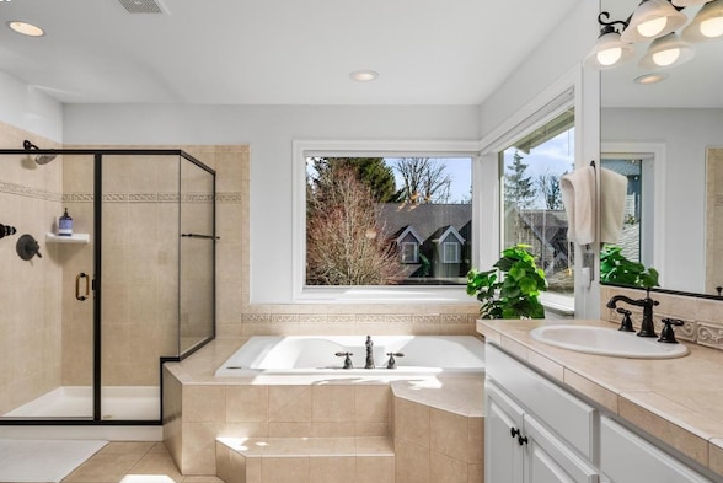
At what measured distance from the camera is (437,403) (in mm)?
2282

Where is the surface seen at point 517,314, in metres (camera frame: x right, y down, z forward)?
(0.84, 0.39, 2.53)

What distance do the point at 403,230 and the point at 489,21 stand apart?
71.7 inches

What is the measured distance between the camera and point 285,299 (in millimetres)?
3733

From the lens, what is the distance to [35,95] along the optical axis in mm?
3382

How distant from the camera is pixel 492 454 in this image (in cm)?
189

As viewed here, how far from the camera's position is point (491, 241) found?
3786 millimetres

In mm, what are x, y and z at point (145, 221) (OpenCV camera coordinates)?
(-1570, -142, 3334)

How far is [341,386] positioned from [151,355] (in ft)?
5.25

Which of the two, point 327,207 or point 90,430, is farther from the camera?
point 327,207

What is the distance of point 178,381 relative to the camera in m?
2.61

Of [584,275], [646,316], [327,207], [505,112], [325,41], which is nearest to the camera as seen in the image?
[646,316]

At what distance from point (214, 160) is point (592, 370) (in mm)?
3253

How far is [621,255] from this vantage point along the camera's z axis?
6.36ft

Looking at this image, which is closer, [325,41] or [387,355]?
[325,41]

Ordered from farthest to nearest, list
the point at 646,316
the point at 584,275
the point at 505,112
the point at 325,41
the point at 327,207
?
1. the point at 327,207
2. the point at 505,112
3. the point at 325,41
4. the point at 584,275
5. the point at 646,316

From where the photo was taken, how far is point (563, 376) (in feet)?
4.08

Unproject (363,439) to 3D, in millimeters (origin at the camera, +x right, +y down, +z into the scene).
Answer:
(9, 1078, 2512)

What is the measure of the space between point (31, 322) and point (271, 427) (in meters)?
2.02

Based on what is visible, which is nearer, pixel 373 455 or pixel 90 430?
pixel 373 455

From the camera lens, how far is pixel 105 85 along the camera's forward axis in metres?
3.31

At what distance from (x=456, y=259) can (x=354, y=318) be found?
1.01 metres

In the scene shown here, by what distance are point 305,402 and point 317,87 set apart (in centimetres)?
217
